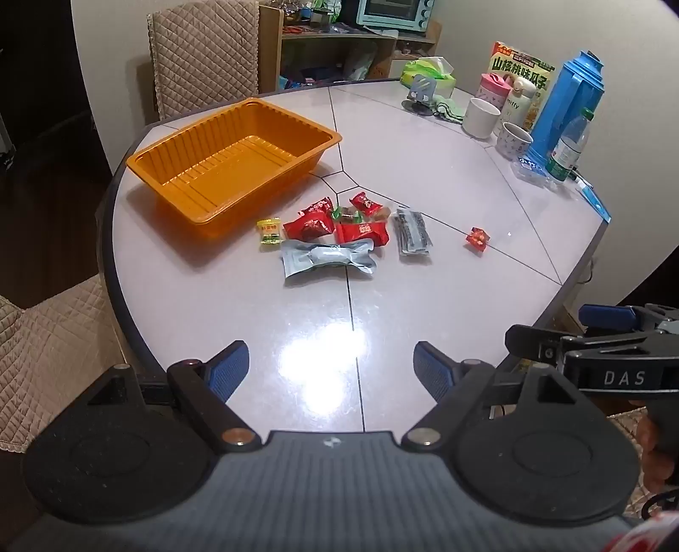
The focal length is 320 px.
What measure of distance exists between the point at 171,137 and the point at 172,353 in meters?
0.336

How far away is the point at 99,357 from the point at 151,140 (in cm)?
49.9

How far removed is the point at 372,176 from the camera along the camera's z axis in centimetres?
52.7

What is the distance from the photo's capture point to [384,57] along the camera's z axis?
1.269m

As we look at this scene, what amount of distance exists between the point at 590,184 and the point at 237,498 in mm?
1023

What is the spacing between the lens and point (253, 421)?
11.08 inches

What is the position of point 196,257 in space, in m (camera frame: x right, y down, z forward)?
(-0.175, -0.015, 0.385)

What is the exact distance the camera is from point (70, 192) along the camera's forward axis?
1358 millimetres

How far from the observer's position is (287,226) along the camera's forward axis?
41.4cm

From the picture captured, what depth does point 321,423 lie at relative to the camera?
29.1cm

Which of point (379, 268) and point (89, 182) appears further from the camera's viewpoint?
point (89, 182)

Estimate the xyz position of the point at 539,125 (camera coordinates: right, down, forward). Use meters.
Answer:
(0.550, -0.381, 0.643)

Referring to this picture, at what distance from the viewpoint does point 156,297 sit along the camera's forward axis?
13.48 inches

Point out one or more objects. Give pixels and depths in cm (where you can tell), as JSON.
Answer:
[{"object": "empty orange tray", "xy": [231, 128], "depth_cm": 51.3}, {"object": "blue thermos", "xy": [567, 102], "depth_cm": 50.9}, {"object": "grey foil pack", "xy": [327, 257], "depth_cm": 37.9}, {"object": "small yellow candy", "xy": [268, 232], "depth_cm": 40.5}, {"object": "dark clear-wrapped pack", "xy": [412, 232]}, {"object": "lone red candy", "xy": [478, 239], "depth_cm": 44.9}]

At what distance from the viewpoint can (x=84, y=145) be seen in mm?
1617

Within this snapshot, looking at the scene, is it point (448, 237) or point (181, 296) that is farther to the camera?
point (448, 237)

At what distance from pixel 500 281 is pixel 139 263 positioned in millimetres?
515

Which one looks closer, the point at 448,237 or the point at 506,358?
the point at 506,358
